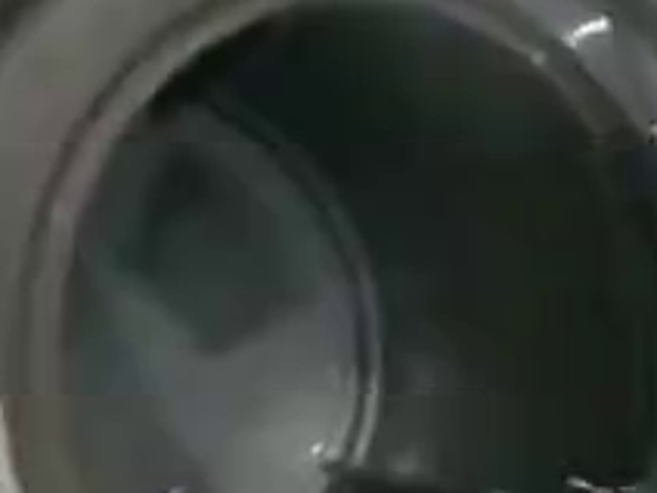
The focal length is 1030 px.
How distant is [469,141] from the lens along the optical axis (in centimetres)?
63.4

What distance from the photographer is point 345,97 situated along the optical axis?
60.6 cm

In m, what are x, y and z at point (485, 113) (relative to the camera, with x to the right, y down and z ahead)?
(0.096, -0.081, 0.628)

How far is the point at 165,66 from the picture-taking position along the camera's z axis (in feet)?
1.68

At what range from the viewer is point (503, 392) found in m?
0.66

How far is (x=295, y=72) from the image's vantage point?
0.60 metres

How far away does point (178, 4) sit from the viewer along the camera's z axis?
516 mm

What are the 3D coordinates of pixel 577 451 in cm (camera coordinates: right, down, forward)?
(16.2, 13.3, 65.9)

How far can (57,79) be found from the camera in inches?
19.10

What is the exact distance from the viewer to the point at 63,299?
0.49 m

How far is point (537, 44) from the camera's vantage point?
0.61 m
